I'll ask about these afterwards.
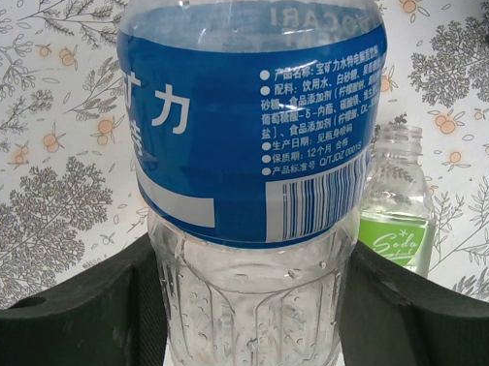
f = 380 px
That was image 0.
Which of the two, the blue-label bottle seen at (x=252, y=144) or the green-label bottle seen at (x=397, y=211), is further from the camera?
The green-label bottle is the farther one.
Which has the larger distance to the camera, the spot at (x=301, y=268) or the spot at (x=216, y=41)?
The farther one is the spot at (x=301, y=268).
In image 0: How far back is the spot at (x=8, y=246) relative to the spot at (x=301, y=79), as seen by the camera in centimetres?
25.0 centimeters farther.
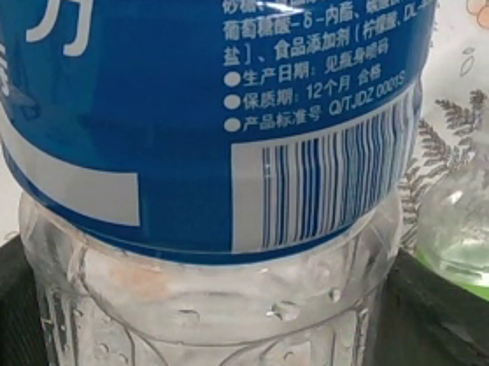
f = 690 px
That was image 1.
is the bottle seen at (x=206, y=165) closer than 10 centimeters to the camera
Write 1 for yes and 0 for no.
1
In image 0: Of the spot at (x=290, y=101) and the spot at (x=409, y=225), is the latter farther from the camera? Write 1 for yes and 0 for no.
1
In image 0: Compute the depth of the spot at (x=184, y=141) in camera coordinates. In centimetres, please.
7.6 centimeters, roughly.
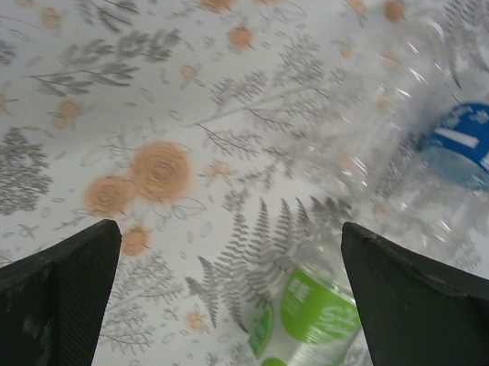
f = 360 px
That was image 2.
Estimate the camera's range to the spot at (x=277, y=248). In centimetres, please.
Close to 29.8 centimeters.
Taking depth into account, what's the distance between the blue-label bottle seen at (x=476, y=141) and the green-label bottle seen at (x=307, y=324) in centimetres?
It's about 18.5 centimeters.
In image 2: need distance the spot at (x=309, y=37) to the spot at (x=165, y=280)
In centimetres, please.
It comes to 22.5 centimeters.
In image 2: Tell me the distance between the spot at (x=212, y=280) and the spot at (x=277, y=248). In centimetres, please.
Roughly 6.0 centimeters.
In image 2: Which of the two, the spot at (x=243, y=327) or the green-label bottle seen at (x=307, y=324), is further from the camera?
The spot at (x=243, y=327) is further away.
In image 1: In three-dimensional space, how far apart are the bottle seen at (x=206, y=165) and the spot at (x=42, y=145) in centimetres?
2.1 centimeters or so.
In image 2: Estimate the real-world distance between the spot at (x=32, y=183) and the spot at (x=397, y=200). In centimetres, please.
My estimate is 29.7 centimeters.
